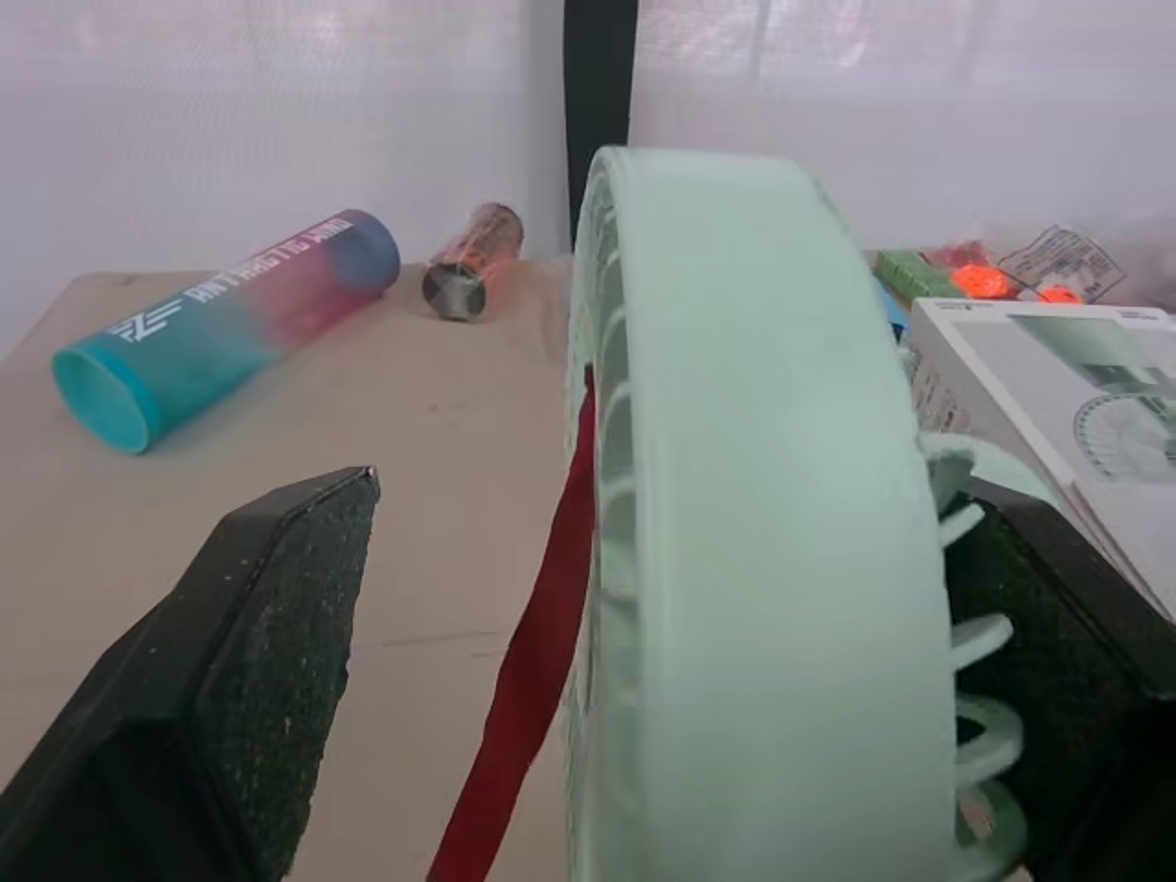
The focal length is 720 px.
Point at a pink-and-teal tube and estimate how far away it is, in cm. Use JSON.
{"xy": [221, 315], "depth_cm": 39.9}
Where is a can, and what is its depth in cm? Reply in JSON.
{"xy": [471, 265], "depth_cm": 50.4}
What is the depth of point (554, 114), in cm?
64.1
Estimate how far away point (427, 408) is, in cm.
43.7
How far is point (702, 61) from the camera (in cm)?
65.0
